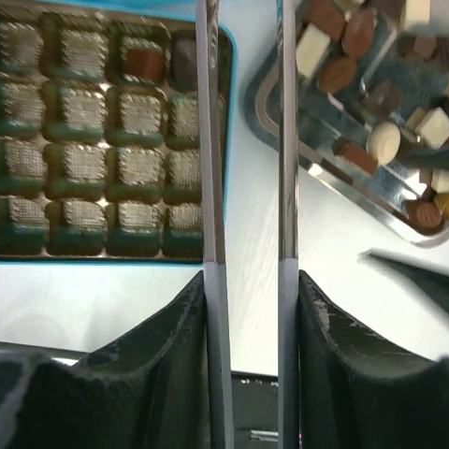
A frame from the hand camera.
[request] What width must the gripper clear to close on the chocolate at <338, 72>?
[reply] Just about 2.6cm.
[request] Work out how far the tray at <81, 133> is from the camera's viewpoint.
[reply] Approximately 29.5cm.
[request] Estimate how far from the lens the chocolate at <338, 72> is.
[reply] About 34.4cm from the camera.
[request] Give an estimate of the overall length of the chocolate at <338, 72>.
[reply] around 3.7cm
